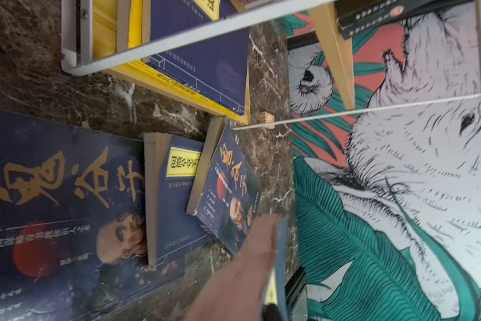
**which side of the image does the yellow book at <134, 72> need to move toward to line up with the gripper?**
right

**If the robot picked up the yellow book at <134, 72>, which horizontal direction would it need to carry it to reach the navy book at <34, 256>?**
left

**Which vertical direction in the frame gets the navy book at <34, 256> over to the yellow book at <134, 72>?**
up

